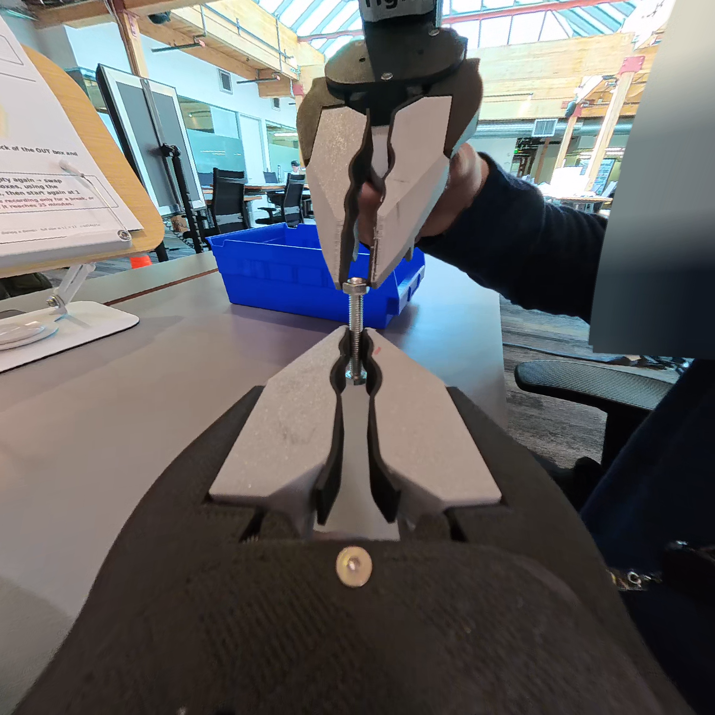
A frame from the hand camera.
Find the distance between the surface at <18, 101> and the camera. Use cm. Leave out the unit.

31.4

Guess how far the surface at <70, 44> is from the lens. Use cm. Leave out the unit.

470.3

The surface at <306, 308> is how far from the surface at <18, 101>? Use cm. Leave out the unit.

36.5

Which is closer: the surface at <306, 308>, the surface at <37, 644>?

surface at <37, 644>

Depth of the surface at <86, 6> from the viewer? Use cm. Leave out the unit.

432.5

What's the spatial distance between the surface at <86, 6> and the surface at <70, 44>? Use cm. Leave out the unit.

71.7

